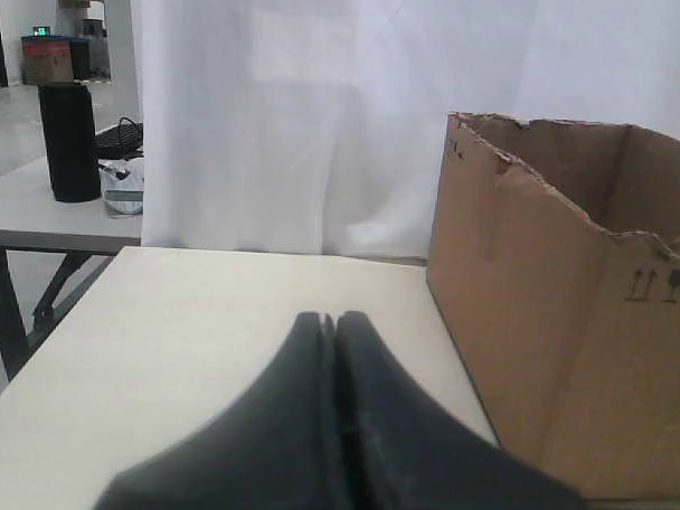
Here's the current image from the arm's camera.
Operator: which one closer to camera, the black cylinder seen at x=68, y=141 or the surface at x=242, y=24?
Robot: The surface at x=242, y=24 sits closer.
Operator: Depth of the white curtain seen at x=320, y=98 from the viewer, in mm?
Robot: About 629 mm from the camera.
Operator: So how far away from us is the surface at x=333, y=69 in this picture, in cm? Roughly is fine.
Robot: About 61 cm from the camera.
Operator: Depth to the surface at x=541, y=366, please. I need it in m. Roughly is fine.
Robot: Approximately 0.35 m.
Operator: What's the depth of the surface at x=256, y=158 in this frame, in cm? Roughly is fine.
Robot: Close to 66 cm.
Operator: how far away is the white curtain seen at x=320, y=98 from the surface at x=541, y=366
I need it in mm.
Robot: That's roughly 402 mm.
